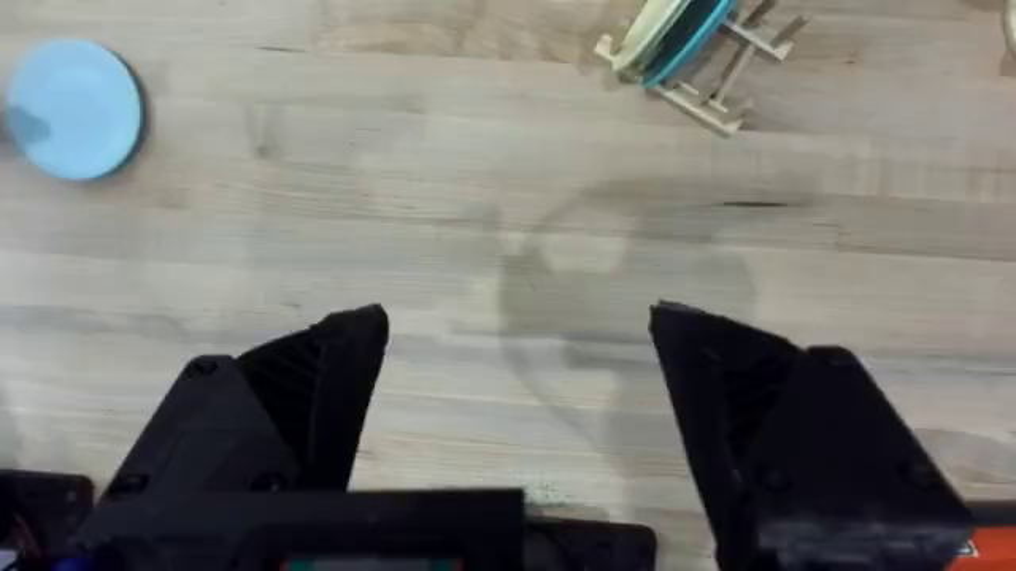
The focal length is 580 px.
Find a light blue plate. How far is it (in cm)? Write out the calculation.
Location: (72, 113)
Opposite edges: (73, 40), (73, 180)
Size in pixels = 180 - 40 = 140 px
True size ~ 11.5 cm
Depth = focal length * true size / size in pixels = 580 * 11.5 / 140 = 47.6 cm
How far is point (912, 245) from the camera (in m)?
0.463
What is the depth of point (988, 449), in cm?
47.4
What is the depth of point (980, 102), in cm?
45.1
